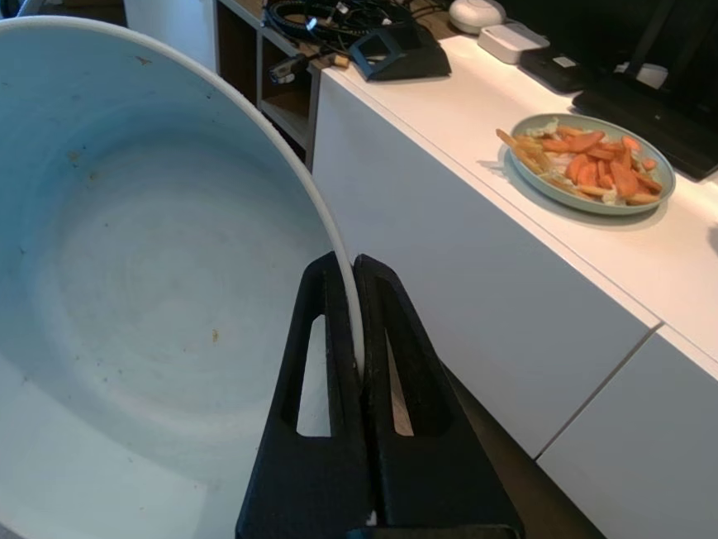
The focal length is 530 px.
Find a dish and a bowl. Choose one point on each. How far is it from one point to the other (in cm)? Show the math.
Dish: at (592, 166), depth ≈ 62.1 cm
Bowl: at (538, 121), depth ≈ 69.5 cm
Gap in the image plane ≈ 8.4 cm
Depth gap = 69.5 - 62.1 = 7.4 cm
Total distance = √(gap in the image plane² + depth gap²) = √(8.4² + 7.4²) = 11.2 cm
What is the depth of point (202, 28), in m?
1.146
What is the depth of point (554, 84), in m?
0.802
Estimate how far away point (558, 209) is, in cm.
60.7
